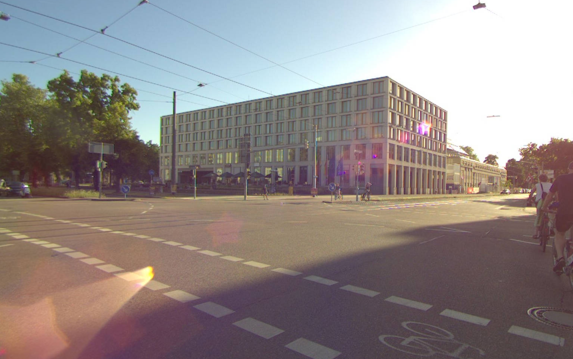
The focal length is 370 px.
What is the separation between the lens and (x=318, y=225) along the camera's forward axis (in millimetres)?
11771

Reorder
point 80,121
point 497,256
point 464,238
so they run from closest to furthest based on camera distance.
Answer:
point 497,256 → point 464,238 → point 80,121

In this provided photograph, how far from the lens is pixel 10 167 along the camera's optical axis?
75427 mm

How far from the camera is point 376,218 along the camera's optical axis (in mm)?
14290

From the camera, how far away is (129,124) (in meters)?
48.4

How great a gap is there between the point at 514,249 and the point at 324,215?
27.0 ft

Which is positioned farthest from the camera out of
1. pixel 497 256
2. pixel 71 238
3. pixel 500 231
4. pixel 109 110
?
pixel 109 110

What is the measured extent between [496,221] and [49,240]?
598 inches

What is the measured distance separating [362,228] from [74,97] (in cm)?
5088

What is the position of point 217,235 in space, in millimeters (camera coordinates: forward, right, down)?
(9268, -1696, 1333)

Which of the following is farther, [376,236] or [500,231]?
[500,231]

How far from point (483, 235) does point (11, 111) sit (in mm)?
76043

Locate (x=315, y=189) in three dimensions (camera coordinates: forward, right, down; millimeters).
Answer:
(61685, 5064, 1687)

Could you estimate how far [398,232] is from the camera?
33.6ft

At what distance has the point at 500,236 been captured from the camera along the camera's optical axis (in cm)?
978

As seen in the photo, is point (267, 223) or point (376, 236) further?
point (267, 223)

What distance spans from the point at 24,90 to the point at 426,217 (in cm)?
7448

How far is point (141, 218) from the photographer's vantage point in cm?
1335

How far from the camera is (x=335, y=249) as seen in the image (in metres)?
8.03

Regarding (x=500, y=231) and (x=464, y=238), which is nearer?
(x=464, y=238)

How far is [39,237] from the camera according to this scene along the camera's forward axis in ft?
28.7

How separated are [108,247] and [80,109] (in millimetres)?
52459

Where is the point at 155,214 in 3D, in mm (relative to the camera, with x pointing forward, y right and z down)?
(15084, -5213, 1344)
